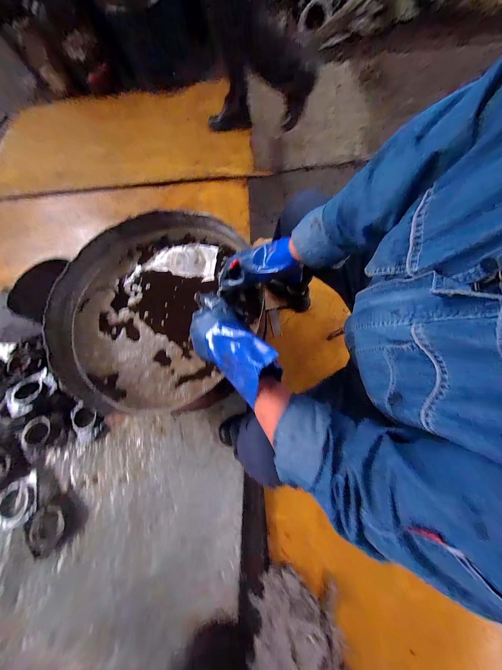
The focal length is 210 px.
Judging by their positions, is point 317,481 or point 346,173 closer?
point 317,481

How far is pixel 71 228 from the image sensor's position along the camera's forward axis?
119.8 centimetres

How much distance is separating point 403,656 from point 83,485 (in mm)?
1089

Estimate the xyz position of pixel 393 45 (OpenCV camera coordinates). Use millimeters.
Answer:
(869, -1760, 1283)

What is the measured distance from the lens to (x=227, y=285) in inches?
21.48

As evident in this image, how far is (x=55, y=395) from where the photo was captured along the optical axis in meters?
0.794

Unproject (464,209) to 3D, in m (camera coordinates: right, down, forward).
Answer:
(0.188, -0.110, 0.186)

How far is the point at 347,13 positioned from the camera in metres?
1.223

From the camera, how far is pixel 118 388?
0.537 meters

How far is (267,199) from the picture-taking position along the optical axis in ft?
3.785

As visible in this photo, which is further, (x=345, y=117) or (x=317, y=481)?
(x=345, y=117)

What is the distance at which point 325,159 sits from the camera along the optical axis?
3.890 ft

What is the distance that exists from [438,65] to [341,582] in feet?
8.299

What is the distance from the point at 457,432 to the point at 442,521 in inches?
2.46

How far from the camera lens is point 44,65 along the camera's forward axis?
1.333 meters

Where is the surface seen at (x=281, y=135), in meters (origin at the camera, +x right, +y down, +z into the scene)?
(0.174, -1.136, 1.204)

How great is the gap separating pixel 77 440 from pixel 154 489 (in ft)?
1.101

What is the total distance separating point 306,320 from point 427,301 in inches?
28.62

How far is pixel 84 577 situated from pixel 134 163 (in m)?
1.877

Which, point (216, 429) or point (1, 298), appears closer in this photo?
point (216, 429)

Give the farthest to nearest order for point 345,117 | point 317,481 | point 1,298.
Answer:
point 345,117, point 1,298, point 317,481

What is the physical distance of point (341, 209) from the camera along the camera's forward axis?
0.316m

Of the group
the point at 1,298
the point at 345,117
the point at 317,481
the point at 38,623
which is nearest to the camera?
the point at 317,481
